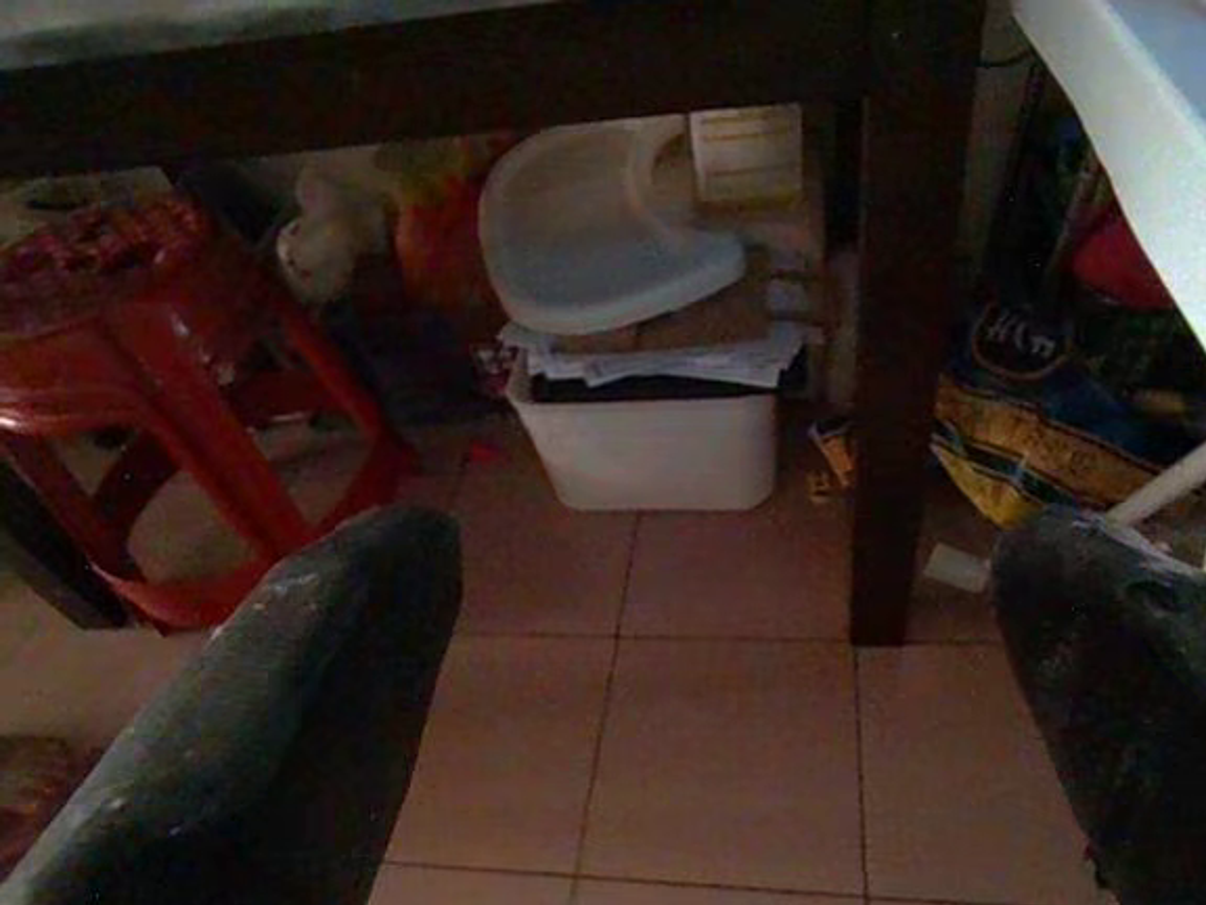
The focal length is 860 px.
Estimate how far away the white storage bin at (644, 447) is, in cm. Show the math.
Actual size ≈ 29.5 cm
Endpoints: (529, 431), (775, 466)
Size in pixels = √((775 − 529)² + (466 − 431)²) = 248 px
Depth = focal length × actual size ÷ size in pixels = 860 × 29.5 ÷ 248 = 102.3 cm
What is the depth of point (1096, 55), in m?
0.317
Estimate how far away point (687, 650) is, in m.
0.961
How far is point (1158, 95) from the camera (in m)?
0.266
